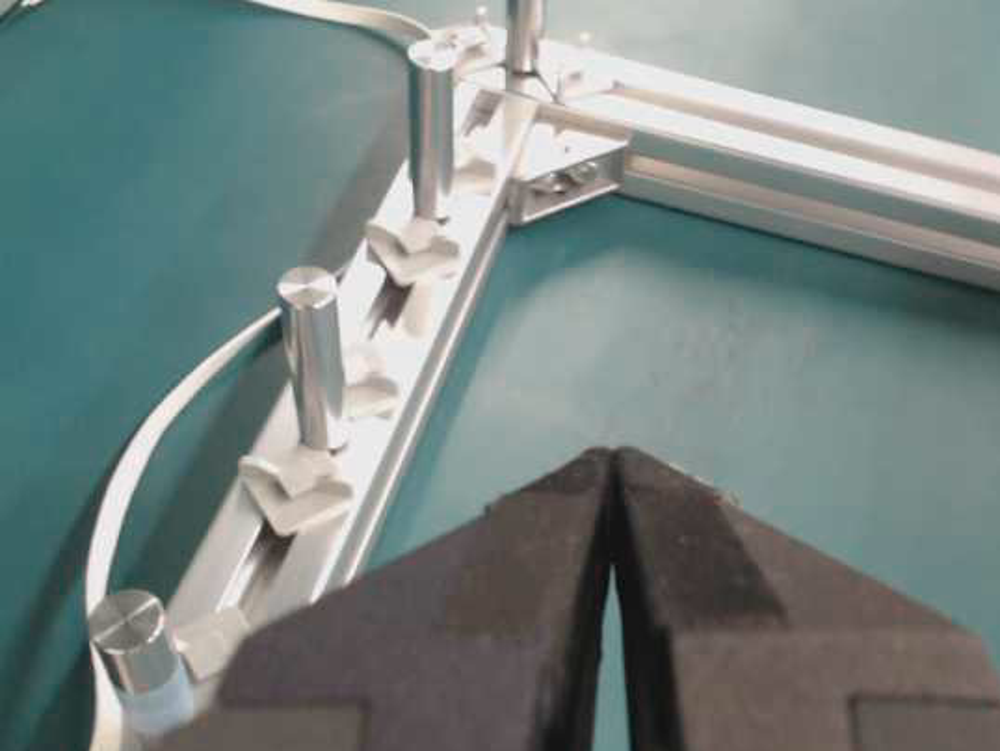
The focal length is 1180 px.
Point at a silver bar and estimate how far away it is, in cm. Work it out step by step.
Pixel: (307, 289)
Edge pixels: (289, 361), (340, 356)
Size in the image = sqrt((340 - 289)^2 + (361 - 356)^2) = 51 px
Actual size: about 1.1 cm
Distance from the camera = focal length * actual size / size in the image = 1180 * 1.1 / 51 = 25.5 cm
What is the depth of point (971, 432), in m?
0.35
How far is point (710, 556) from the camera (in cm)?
10.7
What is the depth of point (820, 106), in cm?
43.2
